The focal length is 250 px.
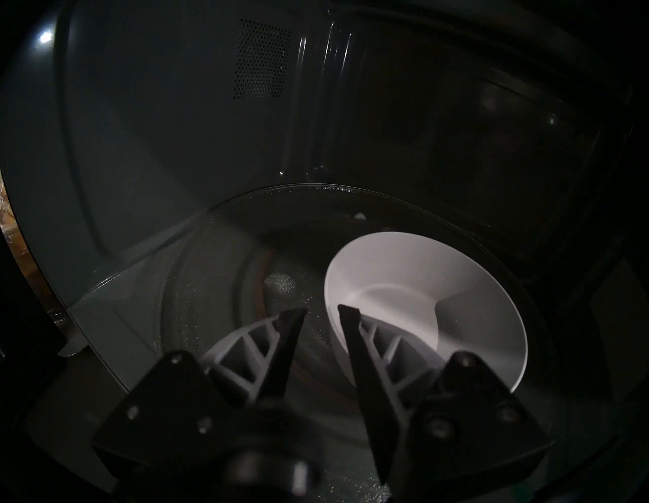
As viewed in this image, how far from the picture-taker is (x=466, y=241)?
0.941 ft

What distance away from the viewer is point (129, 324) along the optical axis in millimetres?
144

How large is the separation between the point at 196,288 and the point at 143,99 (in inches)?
5.06

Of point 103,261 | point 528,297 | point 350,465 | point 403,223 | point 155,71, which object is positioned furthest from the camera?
point 403,223

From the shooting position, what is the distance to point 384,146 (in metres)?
0.318

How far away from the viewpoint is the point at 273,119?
0.259m

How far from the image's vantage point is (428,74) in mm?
252

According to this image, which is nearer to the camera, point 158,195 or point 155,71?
point 155,71

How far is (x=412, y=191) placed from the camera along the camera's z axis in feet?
1.087

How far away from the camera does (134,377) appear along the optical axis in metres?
0.123

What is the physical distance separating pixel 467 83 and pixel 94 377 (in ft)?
1.439

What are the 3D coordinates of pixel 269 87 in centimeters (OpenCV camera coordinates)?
(-5.1, -15.7, 22.9)

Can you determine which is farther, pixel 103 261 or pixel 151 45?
pixel 103 261

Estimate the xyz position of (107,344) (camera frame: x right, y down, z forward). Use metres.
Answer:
(-0.133, 0.062, 0.131)

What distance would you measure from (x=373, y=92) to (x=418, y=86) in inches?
2.16

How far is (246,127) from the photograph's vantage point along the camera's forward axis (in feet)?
0.757

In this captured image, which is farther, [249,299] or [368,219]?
[368,219]

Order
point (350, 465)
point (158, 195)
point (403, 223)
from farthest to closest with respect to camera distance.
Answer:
point (403, 223)
point (158, 195)
point (350, 465)

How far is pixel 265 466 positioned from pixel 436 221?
317 mm

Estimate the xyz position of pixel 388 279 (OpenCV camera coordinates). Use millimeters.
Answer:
(52, 25, 188)

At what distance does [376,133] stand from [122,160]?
281 millimetres

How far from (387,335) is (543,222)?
0.302m

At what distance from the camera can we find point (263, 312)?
16.7cm
